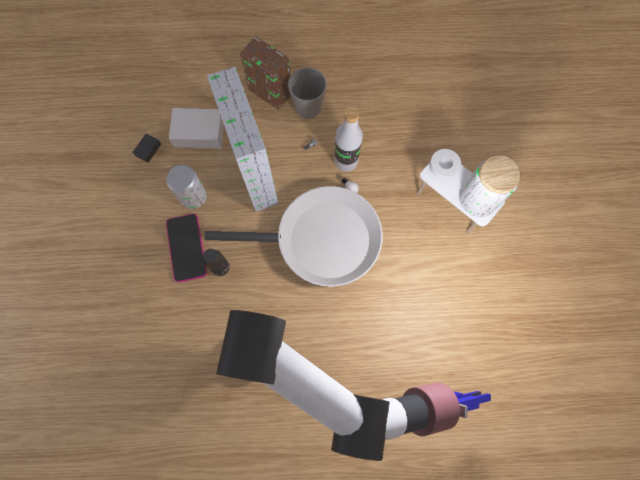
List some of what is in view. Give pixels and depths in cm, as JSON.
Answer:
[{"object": "jar", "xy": [490, 185], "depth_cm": 97.1}, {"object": "pan", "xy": [323, 236], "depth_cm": 120.0}]

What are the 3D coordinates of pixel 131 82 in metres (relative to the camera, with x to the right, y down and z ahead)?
(-0.493, -0.412, 1.318)

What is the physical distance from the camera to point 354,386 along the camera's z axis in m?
1.111

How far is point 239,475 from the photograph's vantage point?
1.062 meters

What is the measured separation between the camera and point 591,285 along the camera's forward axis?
46.16 inches

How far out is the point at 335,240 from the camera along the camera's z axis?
3.929 feet

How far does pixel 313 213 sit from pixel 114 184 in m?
0.496

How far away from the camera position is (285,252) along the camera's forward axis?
3.802 feet

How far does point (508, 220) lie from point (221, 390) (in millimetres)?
778

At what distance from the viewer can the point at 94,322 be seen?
114.9cm

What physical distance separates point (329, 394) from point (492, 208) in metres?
0.564

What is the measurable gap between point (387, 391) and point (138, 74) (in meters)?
1.014

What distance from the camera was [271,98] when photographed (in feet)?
4.138

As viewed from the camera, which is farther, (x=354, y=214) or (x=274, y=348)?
(x=354, y=214)

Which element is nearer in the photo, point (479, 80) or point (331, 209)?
point (331, 209)

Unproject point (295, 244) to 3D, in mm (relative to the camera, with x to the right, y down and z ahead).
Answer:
(-58, 11, 1195)

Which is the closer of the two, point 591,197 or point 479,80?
point 591,197

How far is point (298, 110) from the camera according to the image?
1.259 metres
